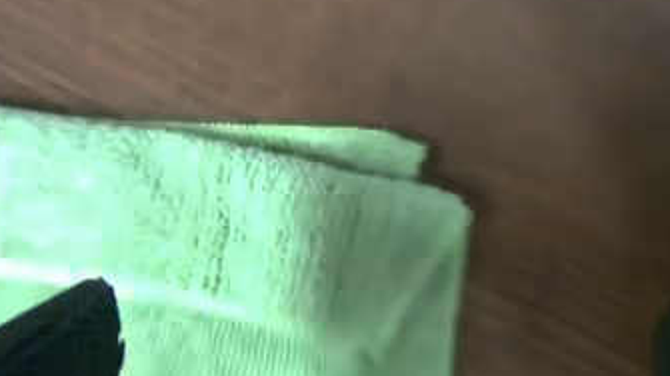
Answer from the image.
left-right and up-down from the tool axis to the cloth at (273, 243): 3.3 cm left, then 4.6 cm down
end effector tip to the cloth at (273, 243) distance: 10.3 cm
